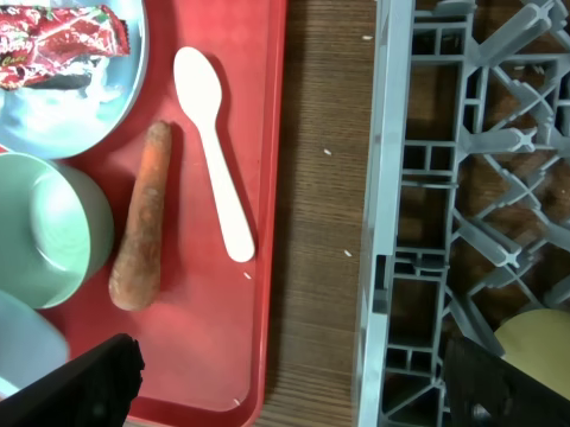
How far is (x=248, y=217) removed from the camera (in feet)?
0.960

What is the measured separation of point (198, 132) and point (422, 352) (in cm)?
23.0

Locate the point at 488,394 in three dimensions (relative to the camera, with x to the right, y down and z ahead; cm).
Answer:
(3.9, 3.5, 7.3)

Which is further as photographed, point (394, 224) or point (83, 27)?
point (83, 27)

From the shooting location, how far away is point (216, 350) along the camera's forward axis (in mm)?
321

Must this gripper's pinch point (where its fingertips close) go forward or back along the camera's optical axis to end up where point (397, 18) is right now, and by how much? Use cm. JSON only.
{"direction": "forward", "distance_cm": 6.6}

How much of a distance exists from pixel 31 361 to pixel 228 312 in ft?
0.500

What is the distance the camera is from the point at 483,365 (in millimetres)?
75

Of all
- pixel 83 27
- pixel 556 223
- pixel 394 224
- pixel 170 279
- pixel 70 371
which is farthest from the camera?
pixel 170 279

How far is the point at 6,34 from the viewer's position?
265mm

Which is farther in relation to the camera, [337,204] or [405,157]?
[337,204]

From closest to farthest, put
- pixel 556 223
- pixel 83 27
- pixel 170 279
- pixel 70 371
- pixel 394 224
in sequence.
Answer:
pixel 70 371, pixel 394 224, pixel 556 223, pixel 83 27, pixel 170 279

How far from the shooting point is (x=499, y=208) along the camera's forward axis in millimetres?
255

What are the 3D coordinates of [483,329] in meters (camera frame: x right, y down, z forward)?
(0.109, 0.063, 0.208)

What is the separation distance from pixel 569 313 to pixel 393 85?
20.8 centimetres

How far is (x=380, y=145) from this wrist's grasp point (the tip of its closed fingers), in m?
0.109

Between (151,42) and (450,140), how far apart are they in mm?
228

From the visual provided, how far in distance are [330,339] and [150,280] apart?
14.6 centimetres

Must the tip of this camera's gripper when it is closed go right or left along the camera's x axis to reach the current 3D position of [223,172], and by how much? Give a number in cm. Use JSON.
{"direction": "left", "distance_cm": 4.6}

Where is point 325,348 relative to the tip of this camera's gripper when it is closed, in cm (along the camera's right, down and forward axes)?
(3.1, 7.1, 20.6)

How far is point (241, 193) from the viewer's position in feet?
0.956

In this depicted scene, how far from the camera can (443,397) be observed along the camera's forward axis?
27.1cm

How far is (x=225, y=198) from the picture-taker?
0.951 ft

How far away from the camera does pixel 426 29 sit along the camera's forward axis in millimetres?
233

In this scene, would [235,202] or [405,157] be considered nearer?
[405,157]

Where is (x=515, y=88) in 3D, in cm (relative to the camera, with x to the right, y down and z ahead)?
(13.6, -7.4, 22.3)

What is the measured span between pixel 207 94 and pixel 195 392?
248 mm
